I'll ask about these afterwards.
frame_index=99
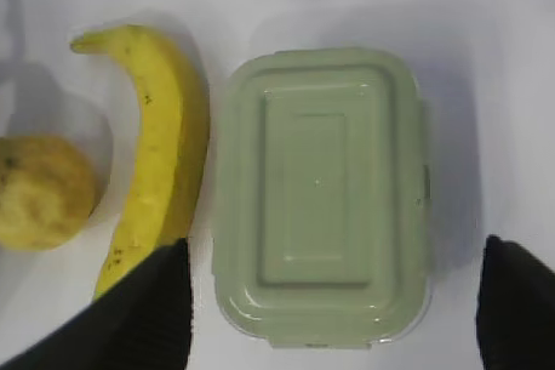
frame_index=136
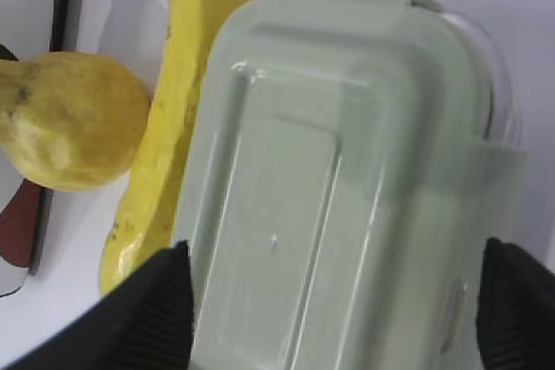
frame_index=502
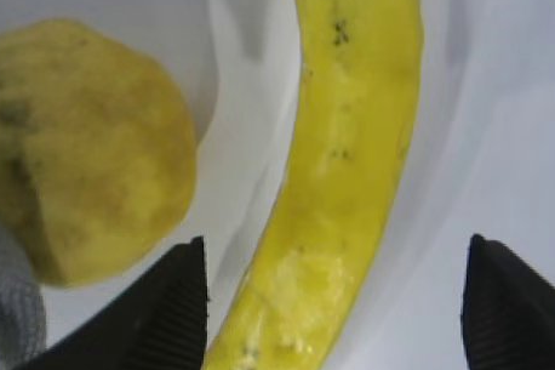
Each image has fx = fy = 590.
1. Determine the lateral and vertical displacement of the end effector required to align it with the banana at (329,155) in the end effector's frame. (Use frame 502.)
Left by 0.0 inches, then up by 0.2 inches.
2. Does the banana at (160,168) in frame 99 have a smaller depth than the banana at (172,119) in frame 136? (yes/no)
No.
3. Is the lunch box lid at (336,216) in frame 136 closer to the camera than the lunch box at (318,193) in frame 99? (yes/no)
Yes.
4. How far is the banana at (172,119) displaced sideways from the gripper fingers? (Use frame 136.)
Left by 2.5 inches.
